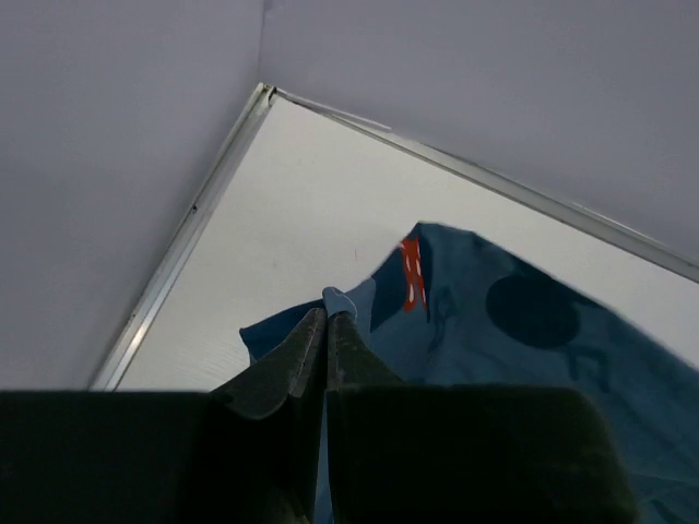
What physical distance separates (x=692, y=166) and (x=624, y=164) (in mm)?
74

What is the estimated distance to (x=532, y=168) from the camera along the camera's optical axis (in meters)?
0.64

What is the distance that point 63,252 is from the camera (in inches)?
13.81

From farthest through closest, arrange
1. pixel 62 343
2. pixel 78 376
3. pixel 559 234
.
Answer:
pixel 559 234 → pixel 78 376 → pixel 62 343

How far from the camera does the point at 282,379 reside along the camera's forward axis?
84 mm

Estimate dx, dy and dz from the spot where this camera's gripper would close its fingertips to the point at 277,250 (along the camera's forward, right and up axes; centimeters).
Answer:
(40.1, -8.0, 4.1)

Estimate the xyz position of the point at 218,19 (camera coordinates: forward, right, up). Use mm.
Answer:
(446, -133, 264)

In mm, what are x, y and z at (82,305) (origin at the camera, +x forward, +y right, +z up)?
(417, -259, -36)

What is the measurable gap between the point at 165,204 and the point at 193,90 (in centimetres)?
13.8

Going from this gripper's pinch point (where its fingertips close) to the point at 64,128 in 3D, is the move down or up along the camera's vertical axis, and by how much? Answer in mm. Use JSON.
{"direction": "up", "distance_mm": 114}

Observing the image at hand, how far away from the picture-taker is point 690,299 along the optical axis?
668 millimetres

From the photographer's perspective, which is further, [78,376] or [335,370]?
[78,376]

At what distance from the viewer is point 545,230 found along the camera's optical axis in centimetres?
65.3

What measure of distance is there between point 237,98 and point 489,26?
34.2 cm

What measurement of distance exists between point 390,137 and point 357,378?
62.1 cm

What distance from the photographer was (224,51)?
49.6cm

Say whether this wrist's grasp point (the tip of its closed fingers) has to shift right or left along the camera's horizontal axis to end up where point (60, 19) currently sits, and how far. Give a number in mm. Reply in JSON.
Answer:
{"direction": "left", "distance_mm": 162}

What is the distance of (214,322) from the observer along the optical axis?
19.85 inches

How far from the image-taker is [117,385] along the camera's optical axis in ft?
1.52

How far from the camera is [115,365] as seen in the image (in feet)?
1.60

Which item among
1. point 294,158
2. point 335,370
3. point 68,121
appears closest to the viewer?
point 335,370

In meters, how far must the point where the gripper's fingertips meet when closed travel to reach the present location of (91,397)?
0.12

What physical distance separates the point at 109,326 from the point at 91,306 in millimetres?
67

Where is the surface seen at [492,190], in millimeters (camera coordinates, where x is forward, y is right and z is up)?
(660, 228, 122)

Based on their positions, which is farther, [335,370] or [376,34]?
[376,34]

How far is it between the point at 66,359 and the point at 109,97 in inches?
10.56

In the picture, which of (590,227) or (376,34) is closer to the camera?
(376,34)
